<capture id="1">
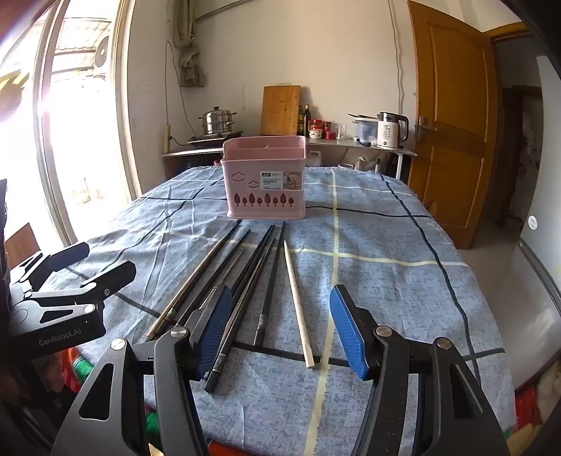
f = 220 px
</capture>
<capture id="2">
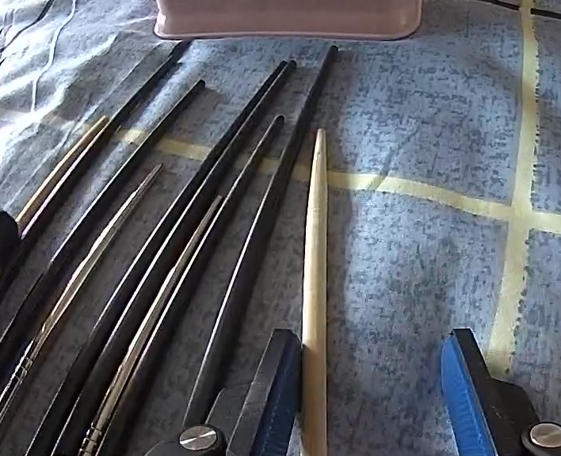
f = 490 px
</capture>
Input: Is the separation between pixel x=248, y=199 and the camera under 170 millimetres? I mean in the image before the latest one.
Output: No
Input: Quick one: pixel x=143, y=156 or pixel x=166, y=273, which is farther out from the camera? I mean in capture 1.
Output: That's pixel x=143, y=156.
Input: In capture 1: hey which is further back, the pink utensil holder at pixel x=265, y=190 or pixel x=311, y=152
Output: Pixel x=311, y=152 is the more distant one.
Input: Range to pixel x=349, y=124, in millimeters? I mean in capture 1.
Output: Approximately 1495 millimetres.
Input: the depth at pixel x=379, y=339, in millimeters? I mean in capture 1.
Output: 70 millimetres, roughly.
